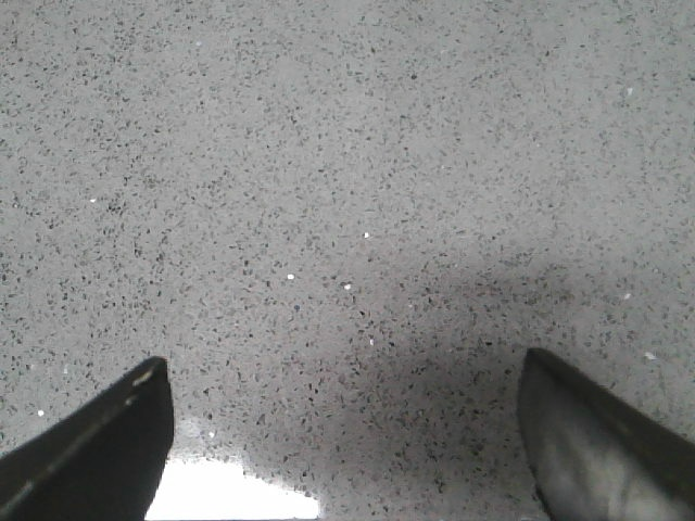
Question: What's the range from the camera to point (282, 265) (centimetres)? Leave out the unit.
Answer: 26.1

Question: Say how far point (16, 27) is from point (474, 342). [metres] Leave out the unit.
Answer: 0.298

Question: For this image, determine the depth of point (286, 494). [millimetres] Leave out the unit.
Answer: 234

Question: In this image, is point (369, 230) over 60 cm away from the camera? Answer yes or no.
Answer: no

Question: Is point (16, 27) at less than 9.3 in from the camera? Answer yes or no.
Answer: no

